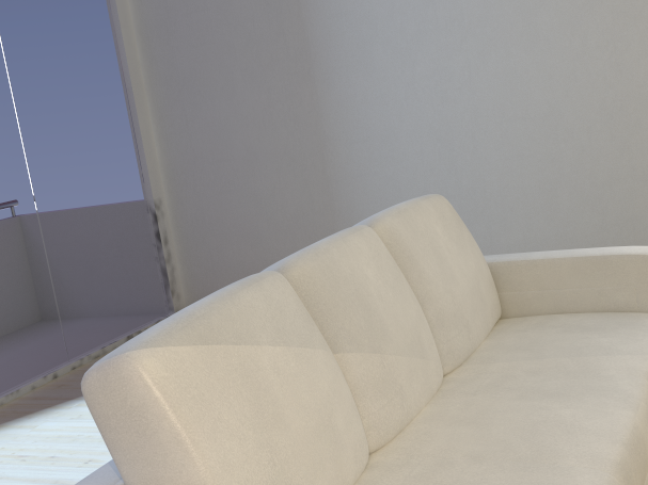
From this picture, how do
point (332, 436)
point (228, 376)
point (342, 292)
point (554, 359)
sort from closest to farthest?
point (228, 376)
point (332, 436)
point (342, 292)
point (554, 359)

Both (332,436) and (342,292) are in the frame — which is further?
(342,292)

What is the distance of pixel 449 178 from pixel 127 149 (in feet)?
6.47

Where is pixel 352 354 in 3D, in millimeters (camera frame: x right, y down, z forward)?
(69, 270, 2272)

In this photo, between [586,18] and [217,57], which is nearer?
[586,18]

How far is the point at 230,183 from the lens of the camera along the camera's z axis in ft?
19.0

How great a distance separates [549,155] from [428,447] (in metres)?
3.03

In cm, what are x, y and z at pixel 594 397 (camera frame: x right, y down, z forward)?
(68, 39, 239)

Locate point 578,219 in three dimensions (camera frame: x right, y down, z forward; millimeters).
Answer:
(1317, -120, 4979)

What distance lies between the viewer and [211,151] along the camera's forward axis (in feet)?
19.0

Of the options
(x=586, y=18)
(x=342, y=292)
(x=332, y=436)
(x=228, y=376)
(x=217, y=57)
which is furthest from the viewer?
(x=217, y=57)

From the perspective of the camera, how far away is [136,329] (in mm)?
5679

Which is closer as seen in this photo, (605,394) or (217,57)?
(605,394)

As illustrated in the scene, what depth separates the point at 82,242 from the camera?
17.4ft

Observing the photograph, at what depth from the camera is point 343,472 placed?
2.03 m

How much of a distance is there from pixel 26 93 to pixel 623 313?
333 cm

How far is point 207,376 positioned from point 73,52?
4.01m

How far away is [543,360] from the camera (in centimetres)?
274

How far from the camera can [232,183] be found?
5.79 m

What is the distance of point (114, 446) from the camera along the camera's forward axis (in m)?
1.73

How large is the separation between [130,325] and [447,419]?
357 cm

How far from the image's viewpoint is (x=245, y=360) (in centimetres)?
188

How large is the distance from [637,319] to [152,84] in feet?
12.2
